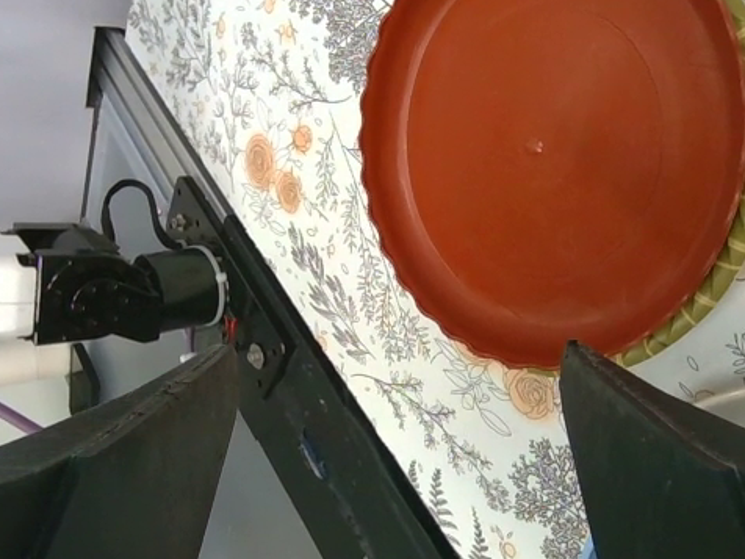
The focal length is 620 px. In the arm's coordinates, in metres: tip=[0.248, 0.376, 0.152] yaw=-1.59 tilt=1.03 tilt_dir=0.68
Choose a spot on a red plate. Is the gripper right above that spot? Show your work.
Red plate: at (554, 137)
Going straight down, the gripper lands at: (627, 297)
Error right in the image: about -0.032 m
Error up in the image: about 0.059 m
Image right, in the arm's axes = (cos(yaw), sin(yaw)) = (cos(-1.59), sin(-1.59)) = (-0.019, -1.000)
Image up, in the arm's axes = (-sin(yaw), cos(yaw)) = (1.000, -0.019)
Move = error right * image right + error up * image up = -0.032 * (-0.019, -1.000) + 0.059 * (1.000, -0.019) = (0.060, 0.031) m
Goal = tip + move = (0.248, 0.376) + (0.060, 0.031) = (0.308, 0.407) m
Distance to move = sqrt(0.060^2 + 0.031^2) = 0.068 m
Lined up (within 0.02 m)? 0.068 >= 0.02, so no
